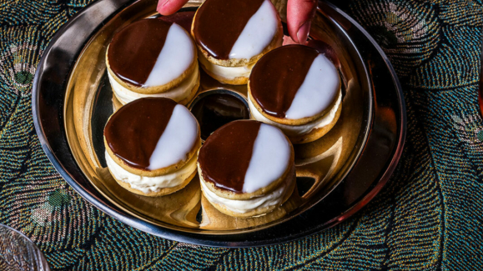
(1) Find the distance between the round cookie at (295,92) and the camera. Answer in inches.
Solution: The depth is 20.0 inches.
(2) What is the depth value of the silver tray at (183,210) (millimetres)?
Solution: That's 496 millimetres.
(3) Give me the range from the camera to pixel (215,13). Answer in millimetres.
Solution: It's 536 millimetres away.
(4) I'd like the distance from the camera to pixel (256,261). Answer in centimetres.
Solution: It's 48.4 centimetres away.
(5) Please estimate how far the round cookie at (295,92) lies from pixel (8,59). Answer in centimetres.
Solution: Roughly 16.2 centimetres in a straight line.
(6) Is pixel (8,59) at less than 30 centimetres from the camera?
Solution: no
